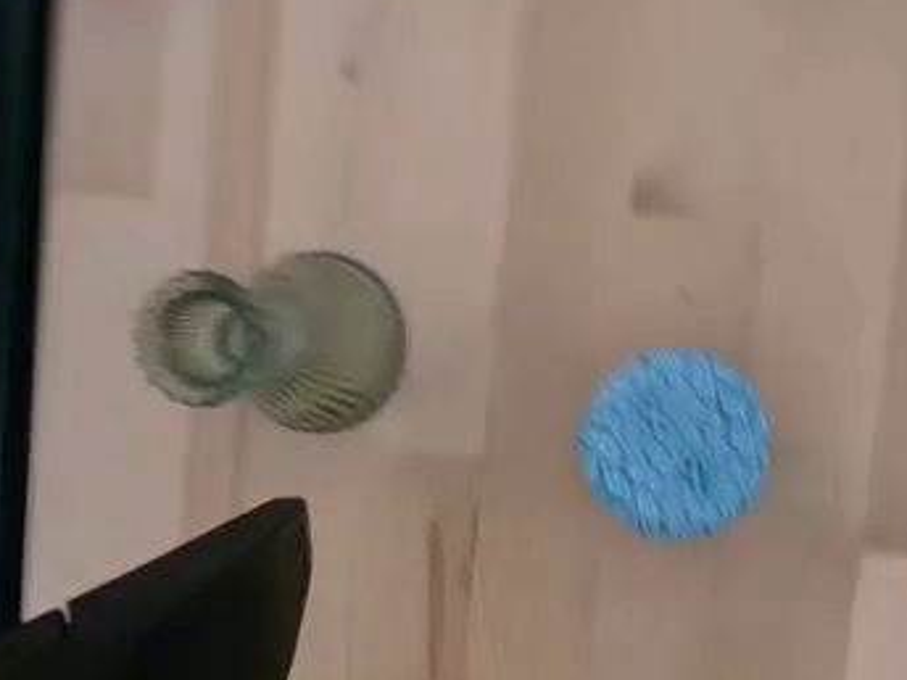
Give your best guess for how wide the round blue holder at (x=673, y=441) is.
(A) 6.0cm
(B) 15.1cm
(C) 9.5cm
A
